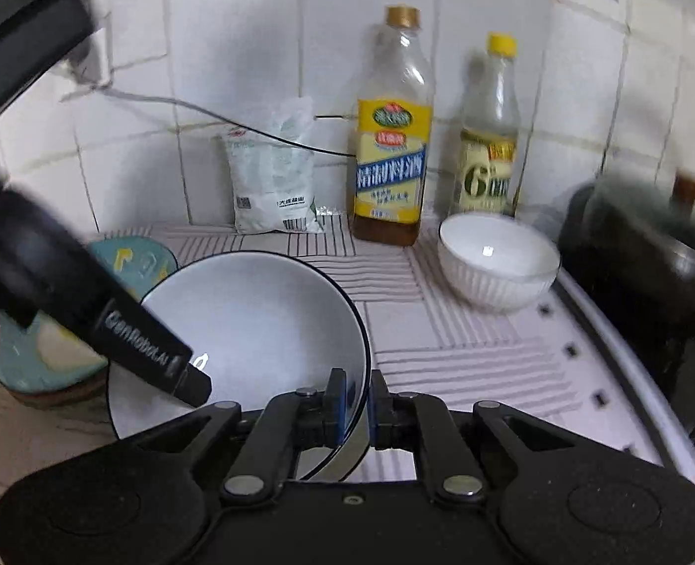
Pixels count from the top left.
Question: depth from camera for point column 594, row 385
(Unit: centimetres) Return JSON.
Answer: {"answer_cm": 25.8}

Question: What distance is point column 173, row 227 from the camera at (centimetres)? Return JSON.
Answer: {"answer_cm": 44.7}

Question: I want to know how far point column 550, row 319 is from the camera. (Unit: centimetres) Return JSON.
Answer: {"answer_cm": 32.8}

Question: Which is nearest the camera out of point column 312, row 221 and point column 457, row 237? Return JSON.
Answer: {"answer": "point column 457, row 237"}

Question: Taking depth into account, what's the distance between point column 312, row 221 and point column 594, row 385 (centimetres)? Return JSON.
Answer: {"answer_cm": 34.6}

